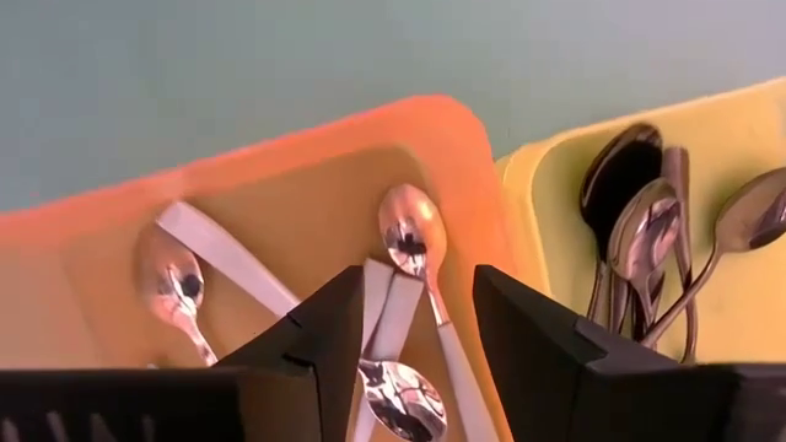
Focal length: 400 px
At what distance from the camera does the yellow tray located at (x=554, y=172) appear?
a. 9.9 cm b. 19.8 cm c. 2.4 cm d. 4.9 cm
b.
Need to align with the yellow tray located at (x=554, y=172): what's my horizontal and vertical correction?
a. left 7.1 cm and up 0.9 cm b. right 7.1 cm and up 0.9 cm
b.
